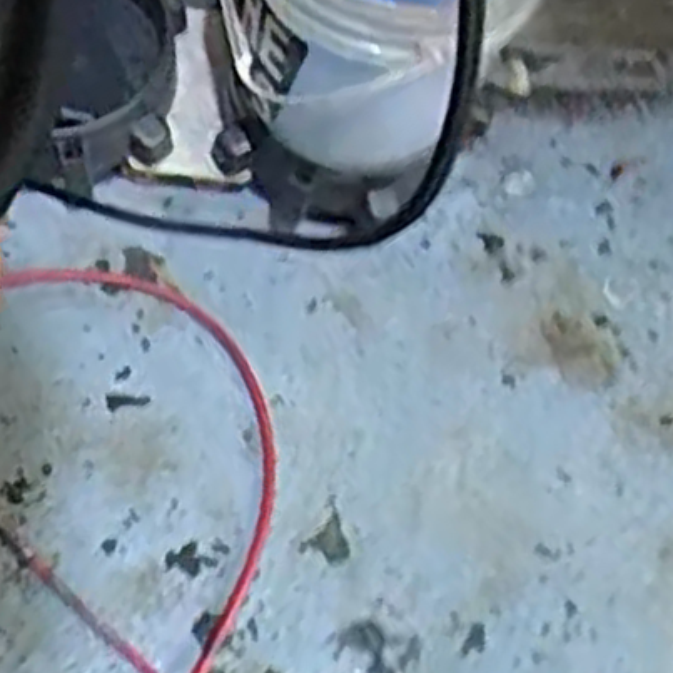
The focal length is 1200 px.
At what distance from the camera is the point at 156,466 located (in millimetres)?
1337

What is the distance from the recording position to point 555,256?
4.953ft

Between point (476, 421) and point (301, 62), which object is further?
point (476, 421)

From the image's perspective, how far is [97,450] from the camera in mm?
1326

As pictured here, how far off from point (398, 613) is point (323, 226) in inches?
17.26

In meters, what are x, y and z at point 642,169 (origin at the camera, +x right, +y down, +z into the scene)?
(0.396, -0.219, 1.606)

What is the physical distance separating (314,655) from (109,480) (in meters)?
0.288

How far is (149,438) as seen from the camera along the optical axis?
1347 millimetres

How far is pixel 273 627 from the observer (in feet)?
4.233

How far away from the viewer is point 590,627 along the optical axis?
1.337 metres

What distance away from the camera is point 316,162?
1409 millimetres

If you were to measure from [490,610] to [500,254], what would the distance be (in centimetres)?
41.9

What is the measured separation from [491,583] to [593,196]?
52.5 cm

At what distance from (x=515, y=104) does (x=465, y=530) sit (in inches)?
22.28

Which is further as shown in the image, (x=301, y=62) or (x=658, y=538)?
(x=658, y=538)

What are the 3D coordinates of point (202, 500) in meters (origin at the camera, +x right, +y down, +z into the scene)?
(-0.148, 0.181, 1.335)

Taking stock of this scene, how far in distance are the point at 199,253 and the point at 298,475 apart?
293 mm

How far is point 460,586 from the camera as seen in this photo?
133.2cm

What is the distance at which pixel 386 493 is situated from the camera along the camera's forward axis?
135.3 cm

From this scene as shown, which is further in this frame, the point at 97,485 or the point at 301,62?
the point at 97,485

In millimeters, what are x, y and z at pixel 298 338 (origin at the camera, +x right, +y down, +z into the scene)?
(-45, 2, 1397)
